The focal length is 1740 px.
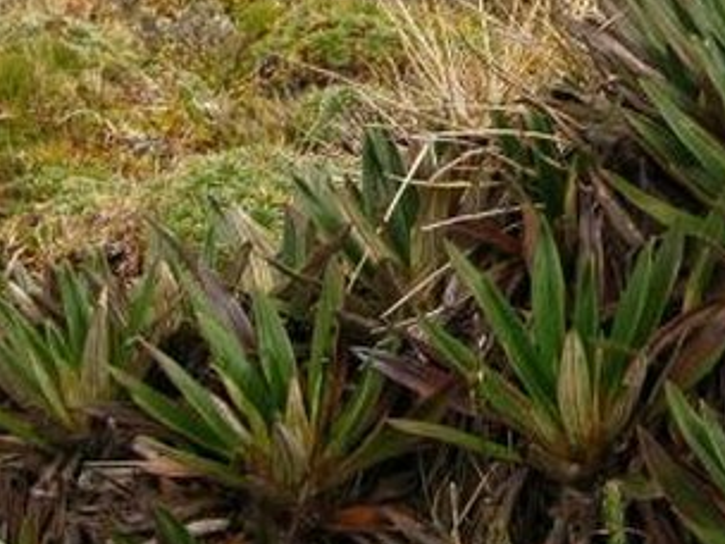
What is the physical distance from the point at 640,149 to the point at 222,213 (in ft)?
3.05

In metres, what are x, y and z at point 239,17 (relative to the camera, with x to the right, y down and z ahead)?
(-0.40, -0.83, 5.65)

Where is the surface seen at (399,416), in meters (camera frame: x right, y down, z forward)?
(0.06, 0.25, 3.02)

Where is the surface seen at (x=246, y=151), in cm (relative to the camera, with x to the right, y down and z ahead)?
(-31, -32, 467)

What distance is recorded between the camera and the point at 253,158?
461 centimetres

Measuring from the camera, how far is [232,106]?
16.8 ft

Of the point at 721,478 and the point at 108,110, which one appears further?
the point at 108,110

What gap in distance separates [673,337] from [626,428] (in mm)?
162

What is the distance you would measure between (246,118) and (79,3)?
3.19 feet

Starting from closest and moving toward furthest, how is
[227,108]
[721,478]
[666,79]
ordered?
[721,478] < [666,79] < [227,108]

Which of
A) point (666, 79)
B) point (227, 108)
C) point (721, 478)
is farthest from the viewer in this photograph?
point (227, 108)

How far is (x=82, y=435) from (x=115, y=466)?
20 cm

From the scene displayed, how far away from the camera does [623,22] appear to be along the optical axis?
3.21 meters

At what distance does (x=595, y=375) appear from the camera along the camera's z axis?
269 centimetres

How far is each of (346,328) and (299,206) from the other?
0.35 meters

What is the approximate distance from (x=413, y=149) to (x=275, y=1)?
2.33 metres

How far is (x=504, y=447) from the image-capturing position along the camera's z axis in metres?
2.79

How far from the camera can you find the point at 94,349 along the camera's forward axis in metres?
3.07

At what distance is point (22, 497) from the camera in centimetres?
310

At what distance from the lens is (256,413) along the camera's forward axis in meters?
2.85

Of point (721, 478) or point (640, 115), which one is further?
point (640, 115)

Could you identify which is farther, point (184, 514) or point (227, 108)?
point (227, 108)

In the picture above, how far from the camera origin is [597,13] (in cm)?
346
